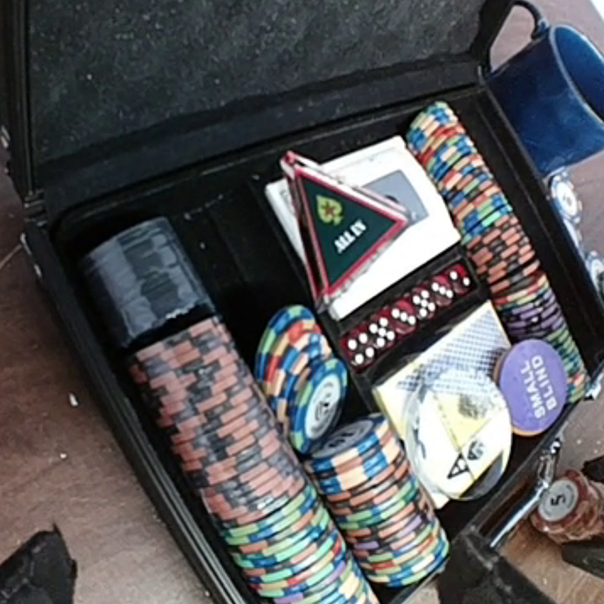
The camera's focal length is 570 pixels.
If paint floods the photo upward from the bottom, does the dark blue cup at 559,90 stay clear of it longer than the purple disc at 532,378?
yes
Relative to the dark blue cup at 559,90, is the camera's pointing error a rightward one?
no
